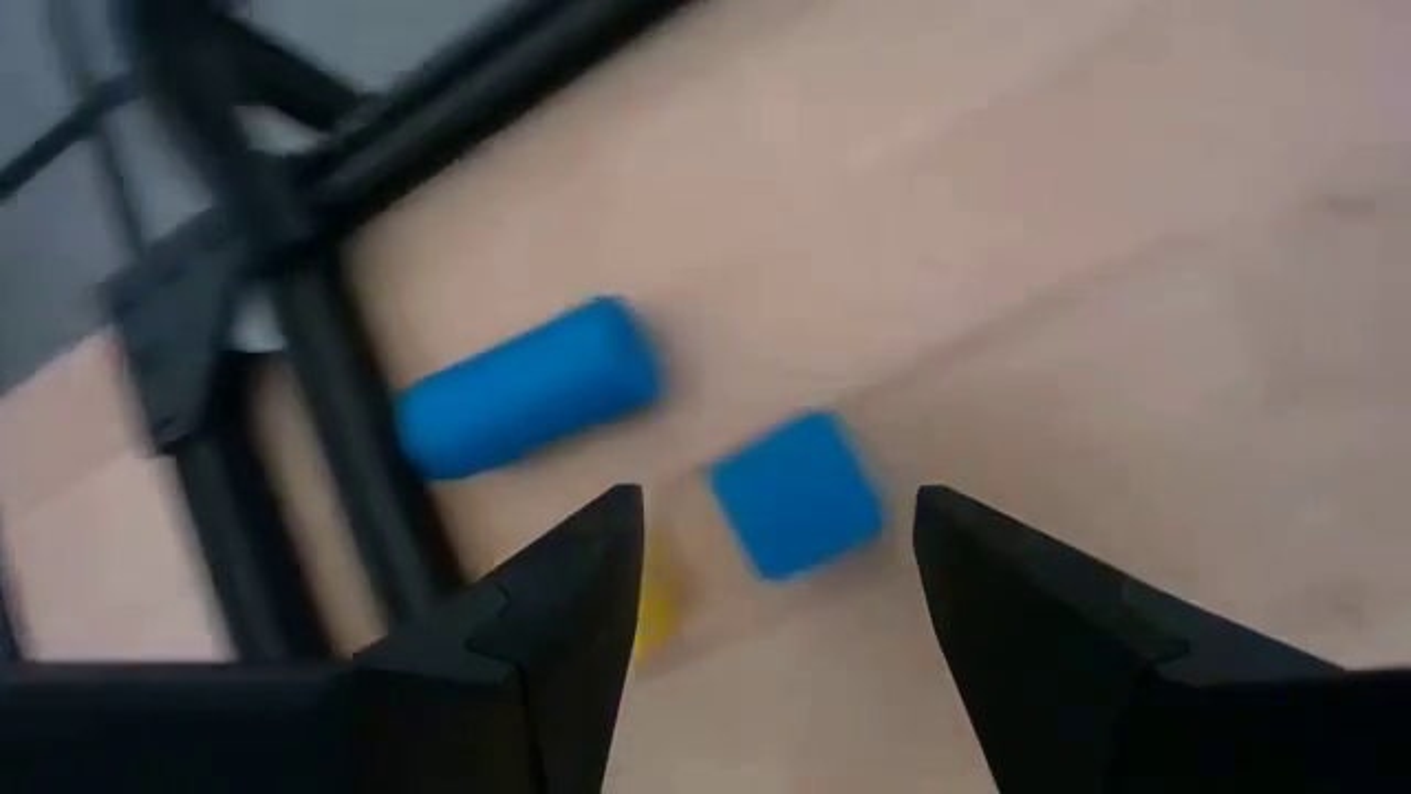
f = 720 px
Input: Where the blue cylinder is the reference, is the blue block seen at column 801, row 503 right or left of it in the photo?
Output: right
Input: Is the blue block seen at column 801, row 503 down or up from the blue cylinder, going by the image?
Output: down
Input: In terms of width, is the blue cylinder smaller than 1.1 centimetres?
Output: No.
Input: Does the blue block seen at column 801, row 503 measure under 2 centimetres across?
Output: No.
